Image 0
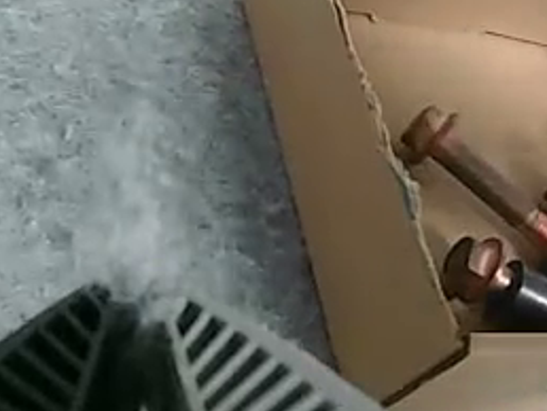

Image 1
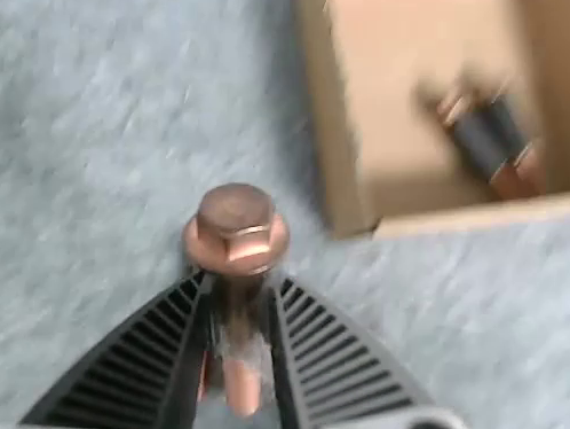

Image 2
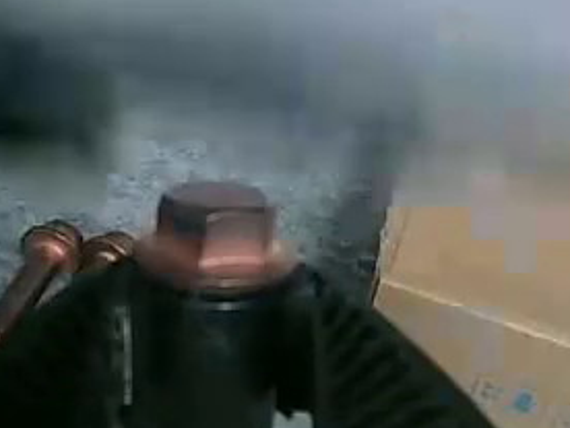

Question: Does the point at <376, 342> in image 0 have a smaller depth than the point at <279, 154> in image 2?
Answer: Yes

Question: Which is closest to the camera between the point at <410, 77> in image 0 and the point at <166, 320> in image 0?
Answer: point at <166, 320> in image 0

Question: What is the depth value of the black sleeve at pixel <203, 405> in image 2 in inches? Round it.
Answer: 4

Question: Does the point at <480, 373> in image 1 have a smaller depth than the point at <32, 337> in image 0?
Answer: No

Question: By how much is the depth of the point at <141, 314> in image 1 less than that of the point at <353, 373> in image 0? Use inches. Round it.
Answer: 6

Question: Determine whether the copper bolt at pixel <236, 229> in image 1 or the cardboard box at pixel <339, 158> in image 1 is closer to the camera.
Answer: copper bolt

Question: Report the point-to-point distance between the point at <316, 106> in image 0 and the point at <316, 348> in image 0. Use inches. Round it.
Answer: 3

